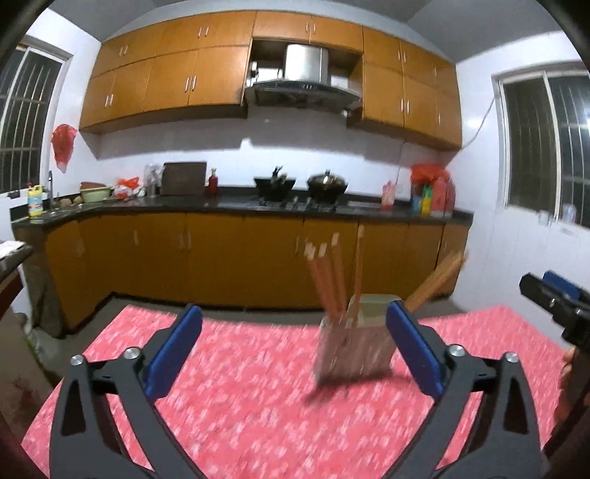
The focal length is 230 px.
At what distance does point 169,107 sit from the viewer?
4.288 ft

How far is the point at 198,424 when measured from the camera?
0.22 meters

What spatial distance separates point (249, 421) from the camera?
244mm

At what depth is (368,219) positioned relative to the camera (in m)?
1.50

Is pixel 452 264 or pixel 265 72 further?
pixel 265 72

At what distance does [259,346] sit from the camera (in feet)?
1.36

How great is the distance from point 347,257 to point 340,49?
1690 mm

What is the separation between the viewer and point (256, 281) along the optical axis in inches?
59.70

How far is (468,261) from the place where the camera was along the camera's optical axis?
1.66m

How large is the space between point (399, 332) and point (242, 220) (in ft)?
4.47

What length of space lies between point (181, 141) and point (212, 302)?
4.635 feet

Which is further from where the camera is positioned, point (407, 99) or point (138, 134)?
point (138, 134)

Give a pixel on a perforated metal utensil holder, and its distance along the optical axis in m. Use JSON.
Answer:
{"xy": [353, 350], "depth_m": 0.308}

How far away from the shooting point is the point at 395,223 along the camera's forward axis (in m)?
1.54

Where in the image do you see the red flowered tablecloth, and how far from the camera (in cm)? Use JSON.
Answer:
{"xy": [240, 397], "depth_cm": 28.7}

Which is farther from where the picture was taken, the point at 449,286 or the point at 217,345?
the point at 449,286

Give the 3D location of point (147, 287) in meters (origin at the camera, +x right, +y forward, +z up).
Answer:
(-1.099, 1.428, -0.360)

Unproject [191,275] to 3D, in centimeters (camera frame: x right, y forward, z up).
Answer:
(-70.7, 144.7, -25.0)

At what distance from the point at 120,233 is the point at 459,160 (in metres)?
3.02
